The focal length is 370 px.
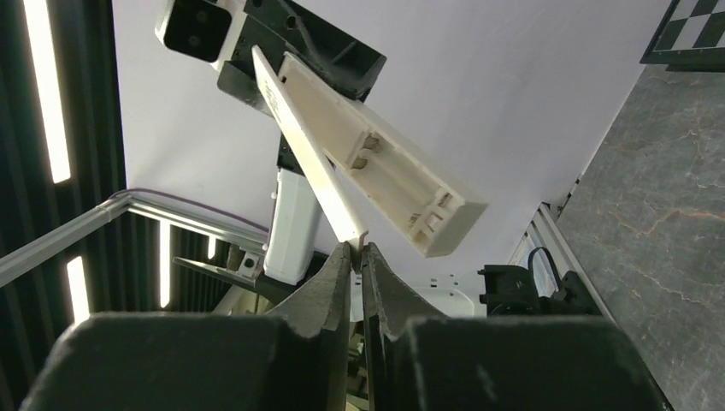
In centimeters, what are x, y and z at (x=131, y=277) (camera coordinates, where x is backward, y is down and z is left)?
(-312.6, 60.5, 195.5)

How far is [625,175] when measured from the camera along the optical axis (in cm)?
50.9

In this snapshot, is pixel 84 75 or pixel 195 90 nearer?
pixel 195 90

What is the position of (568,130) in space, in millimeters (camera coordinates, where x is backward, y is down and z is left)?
(-673, -139, -382)

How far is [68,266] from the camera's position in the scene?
8.127 ft

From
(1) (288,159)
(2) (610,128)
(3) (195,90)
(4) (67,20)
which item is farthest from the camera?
(4) (67,20)

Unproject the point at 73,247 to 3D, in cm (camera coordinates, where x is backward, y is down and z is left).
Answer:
(-249.8, 27.4, 195.6)

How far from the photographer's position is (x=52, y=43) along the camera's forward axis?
1.869 meters

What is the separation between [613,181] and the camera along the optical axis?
0.534 m

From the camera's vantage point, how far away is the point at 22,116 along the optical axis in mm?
1852

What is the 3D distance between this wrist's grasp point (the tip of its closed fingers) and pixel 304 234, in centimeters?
31.6

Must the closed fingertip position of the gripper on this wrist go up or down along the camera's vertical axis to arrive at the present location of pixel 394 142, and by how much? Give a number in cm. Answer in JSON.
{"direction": "up", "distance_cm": 4.5}

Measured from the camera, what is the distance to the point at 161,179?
0.871 m

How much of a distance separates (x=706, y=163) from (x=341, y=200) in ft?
1.456

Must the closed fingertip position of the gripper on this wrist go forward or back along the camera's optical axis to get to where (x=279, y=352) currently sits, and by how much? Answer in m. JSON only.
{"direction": "back", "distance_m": 0.110}

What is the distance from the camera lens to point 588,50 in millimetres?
611

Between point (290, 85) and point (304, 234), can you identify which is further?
point (304, 234)

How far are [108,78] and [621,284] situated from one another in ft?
9.020

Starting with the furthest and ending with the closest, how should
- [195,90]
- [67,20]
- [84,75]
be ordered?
[84,75] > [67,20] > [195,90]

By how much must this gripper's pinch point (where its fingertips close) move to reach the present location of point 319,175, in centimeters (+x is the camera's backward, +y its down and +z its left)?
(-1.5, -3.0, 1.7)

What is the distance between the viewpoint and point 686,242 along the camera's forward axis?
381 mm

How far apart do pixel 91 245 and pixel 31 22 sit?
4.931 ft

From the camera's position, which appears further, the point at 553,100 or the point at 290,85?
the point at 553,100

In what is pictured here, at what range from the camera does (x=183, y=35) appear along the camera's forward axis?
0.265 metres

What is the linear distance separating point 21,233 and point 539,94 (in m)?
2.590

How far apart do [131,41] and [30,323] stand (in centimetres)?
255.9

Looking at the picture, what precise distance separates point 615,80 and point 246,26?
639 millimetres
